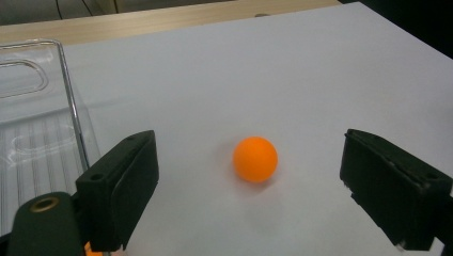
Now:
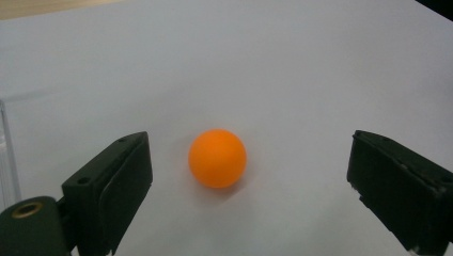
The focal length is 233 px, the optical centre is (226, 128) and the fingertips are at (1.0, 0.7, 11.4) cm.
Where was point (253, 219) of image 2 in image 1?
[281, 209]
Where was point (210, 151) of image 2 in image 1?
[251, 153]
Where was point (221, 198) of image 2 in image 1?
[256, 191]
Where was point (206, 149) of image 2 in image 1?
[248, 151]
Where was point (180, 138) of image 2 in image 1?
[222, 143]
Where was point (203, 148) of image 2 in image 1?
[244, 151]
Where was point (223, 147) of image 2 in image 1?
[259, 151]
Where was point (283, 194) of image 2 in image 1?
[304, 191]
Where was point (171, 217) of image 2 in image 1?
[217, 204]
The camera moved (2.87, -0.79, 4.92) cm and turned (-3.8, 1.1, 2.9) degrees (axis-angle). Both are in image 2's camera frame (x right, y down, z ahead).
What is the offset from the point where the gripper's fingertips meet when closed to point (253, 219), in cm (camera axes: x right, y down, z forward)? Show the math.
Match in image 1: (281, 209)
Lens distortion: small
Without the rotation = (281, 209) rotated by (3.8, -1.1, -2.9) degrees = (279, 189)
Parallax in y = 189 - 219 = -30 px
Pixels from centre = 189 - 128 = 61 px
Depth = (focal length * move down - pixels from centre * move ahead) / parallax = (233 * (-0.79) - 61 * 4.92) / (-30) = (-184.07 - 300.12) / (-30) = -484.19 / (-30) = 16.1 cm
Right of the camera = (x - centre x) * depth / focal length = (253 - 226) * 16.1 / 233 = 1.9 cm
Down from the camera = (y - centre y) * depth / focal length = (219 - 128) * 16.1 / 233 = 6.3 cm
Offset = (right, down, depth) - fingertips = (1.9, 6.3, 16.1) - (1.0, 0.7, 11.4) = (0.9, 5.6, 4.7) cm
Would the fingertips close on that exact spot? no
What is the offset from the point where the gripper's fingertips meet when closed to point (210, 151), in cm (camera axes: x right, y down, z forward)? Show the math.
Match in image 1: (251, 153)
Lens distortion: small
Without the rotation = (251, 153) rotated by (3.8, -1.1, -2.9) degrees = (247, 136)
Parallax in x = 247 - 210 = 37 px
Pixels from centre = 247 - 226 = 21 px
Depth = (focal length * move right - pixels from centre * move ahead) / parallax = (233 * 2.87 - 21 * 4.92) / 37 = (668.71 - 103.32) / 37 = 565.39 / 37 = 15.3 cm
Right of the camera = (x - centre x) * depth / focal length = (210 - 226) * 15.3 / 233 = -1.1 cm
Down from the camera = (y - centre y) * depth / focal length = (151 - 128) * 15.3 / 233 = 1.5 cm
Offset = (right, down, depth) - fingertips = (-1.1, 1.5, 15.3) - (1.0, 0.7, 11.4) = (-2.1, 0.8, 3.9) cm
Would the fingertips close on that exact spot? no
